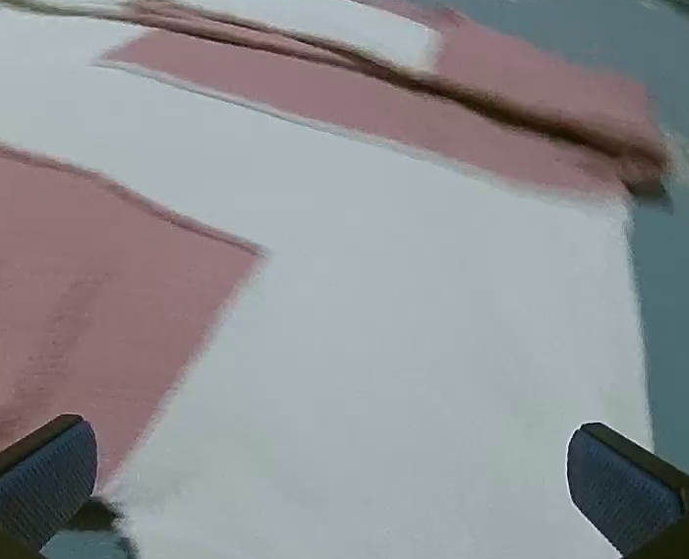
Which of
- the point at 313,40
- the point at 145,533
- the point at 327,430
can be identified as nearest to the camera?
the point at 145,533

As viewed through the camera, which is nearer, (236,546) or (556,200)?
(236,546)

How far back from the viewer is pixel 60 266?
0.24 metres

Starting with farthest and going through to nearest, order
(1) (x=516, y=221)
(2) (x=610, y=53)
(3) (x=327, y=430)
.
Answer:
(2) (x=610, y=53) > (1) (x=516, y=221) > (3) (x=327, y=430)

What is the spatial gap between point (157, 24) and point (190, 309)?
25.9 centimetres

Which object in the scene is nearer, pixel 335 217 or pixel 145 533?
pixel 145 533

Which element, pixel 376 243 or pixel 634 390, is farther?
pixel 376 243

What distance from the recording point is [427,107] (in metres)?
0.39

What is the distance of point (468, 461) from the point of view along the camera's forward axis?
0.21 meters

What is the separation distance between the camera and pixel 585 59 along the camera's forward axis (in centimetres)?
57.9

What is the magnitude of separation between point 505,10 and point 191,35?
35.5cm

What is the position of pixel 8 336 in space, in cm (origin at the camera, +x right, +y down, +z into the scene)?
(-10.3, 1.8, 20.8)

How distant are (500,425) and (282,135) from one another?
0.18 metres

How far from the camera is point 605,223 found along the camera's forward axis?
323 millimetres

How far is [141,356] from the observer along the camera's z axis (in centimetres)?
21.5

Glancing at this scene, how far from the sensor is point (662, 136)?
1.560 ft

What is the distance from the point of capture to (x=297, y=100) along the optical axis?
37.0 cm

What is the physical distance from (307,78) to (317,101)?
3.0 centimetres

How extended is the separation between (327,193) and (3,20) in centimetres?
25.6

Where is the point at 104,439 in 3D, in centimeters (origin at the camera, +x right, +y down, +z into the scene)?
(-6.5, 4.4, 18.8)

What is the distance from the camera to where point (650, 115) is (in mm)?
485

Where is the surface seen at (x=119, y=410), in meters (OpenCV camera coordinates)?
(-0.063, 0.037, 0.198)

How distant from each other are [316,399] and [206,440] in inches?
1.45
